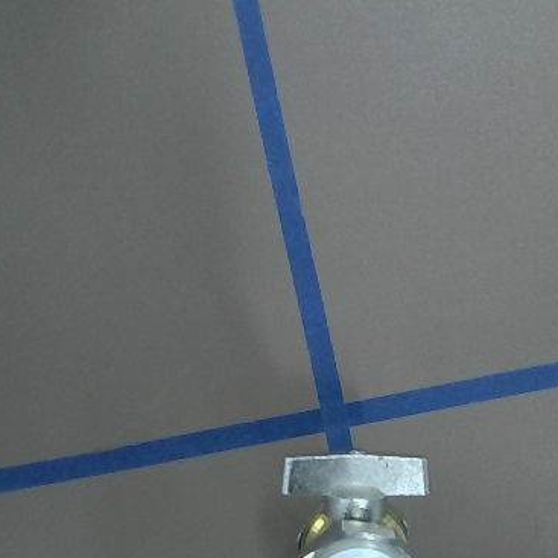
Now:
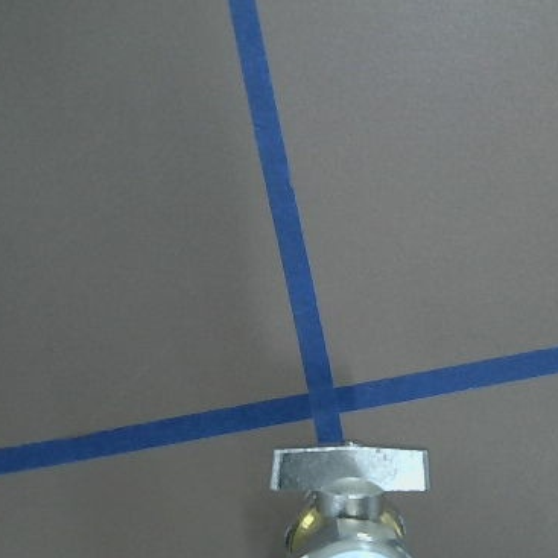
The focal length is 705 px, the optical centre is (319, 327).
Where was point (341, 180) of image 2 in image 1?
[349, 208]
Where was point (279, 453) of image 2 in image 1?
[289, 461]
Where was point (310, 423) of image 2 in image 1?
[322, 436]
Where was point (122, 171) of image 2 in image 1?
[144, 202]
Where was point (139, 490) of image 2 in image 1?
[162, 500]
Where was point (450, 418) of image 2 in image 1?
[454, 431]
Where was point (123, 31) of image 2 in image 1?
[145, 72]
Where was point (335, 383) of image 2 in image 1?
[345, 399]
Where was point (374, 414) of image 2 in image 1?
[382, 427]
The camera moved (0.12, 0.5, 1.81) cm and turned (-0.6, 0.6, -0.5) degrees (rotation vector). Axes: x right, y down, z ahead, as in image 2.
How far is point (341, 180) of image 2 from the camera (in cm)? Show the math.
Same point in image 1: (349, 208)
Lens distortion: small
Without the rotation = (349, 208) rotated by (0.6, -0.6, 0.5) degrees = (343, 201)
Shift in y = 201 − 180 = 21 px
Pixels from centre = 201 − 327 = -126 px
Depth = (focal length × move down − pixels from centre × move ahead) / shift = (705 × 0.5 − (-126) × 1.81) / 21 = (352.5 − (-228.06)) / 21 = 580.56 / 21 = 27.6 cm
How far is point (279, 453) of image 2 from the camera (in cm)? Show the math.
Same point in image 1: (289, 461)
Lens distortion: small
Without the rotation = (289, 461) rotated by (0.6, -0.6, 0.5) degrees = (281, 453)
Shift in x = 281 − 279 = 2 px, too small to triangulate
Estimated depth ≈ 22.3 cm
